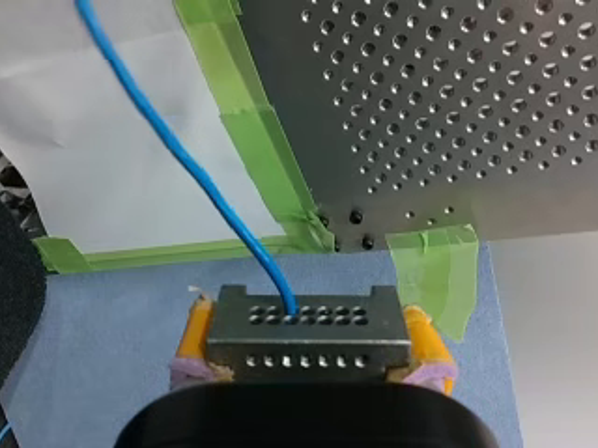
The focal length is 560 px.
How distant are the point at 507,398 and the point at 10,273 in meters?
0.556

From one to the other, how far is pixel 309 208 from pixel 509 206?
154mm

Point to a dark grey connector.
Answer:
(305, 346)

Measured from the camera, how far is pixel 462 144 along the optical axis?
0.387 m

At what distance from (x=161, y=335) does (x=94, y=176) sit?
0.827 feet

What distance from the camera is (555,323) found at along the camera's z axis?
0.564 metres

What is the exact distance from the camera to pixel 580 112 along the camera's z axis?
350mm

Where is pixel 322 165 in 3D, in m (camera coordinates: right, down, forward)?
(0.018, -0.045, 0.427)

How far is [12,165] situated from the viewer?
0.595m

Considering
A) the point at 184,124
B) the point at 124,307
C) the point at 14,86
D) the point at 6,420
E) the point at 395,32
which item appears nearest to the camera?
the point at 395,32

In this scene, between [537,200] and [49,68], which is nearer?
[537,200]

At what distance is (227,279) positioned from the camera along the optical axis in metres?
0.649

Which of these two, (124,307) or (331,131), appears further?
(124,307)

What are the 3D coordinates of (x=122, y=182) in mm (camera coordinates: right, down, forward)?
(-157, -37, 503)

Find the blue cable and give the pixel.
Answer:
(184,159)

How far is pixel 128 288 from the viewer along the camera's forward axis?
2.206ft

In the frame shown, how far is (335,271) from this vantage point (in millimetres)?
597

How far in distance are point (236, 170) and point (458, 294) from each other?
0.667 feet

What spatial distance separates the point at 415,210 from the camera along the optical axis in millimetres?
437
